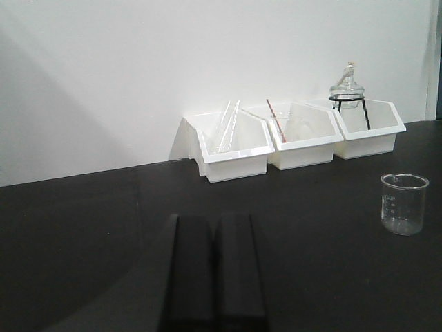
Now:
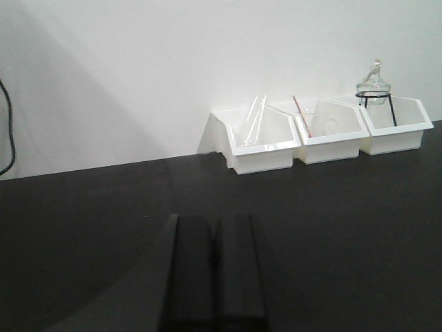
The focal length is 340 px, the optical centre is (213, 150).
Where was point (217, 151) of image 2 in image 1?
[190, 158]
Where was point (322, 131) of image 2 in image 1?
[296, 136]
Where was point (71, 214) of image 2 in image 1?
[27, 231]
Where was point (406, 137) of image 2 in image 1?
[379, 140]
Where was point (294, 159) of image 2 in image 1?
[268, 165]
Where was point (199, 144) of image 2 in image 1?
[171, 150]
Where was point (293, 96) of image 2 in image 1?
[267, 99]
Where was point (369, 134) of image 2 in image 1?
[343, 138]
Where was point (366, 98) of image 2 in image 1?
[340, 101]
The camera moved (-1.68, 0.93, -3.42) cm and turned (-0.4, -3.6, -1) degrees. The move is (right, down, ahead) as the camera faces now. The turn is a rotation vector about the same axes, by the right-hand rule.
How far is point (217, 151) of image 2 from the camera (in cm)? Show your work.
In image 1: (190, 158)
Lens distortion: small
Corrected for the turn = (190, 158) rotated by (0.4, 3.6, 1) degrees = (211, 155)
Disparity in x = 211 - 217 = -6 px, too small to triangulate
Depth: about 92.4 cm
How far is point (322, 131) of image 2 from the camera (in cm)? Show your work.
In image 1: (296, 136)
Lens distortion: small
Corrected for the turn = (296, 136) rotated by (0.4, 3.6, 1) degrees = (319, 135)
Disparity in y = 135 - 131 = 4 px, too small to triangulate
Depth: about 89.6 cm
